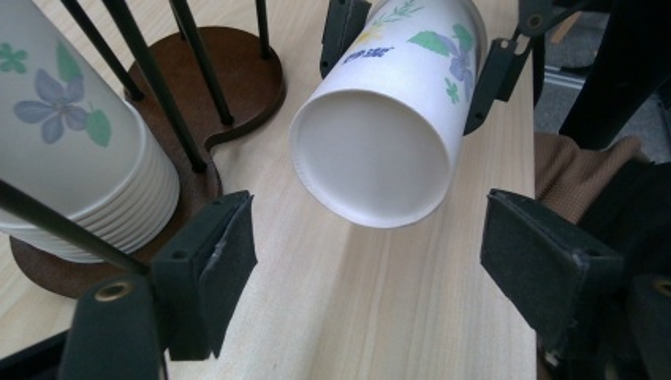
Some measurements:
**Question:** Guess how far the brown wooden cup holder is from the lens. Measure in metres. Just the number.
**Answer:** 0.235

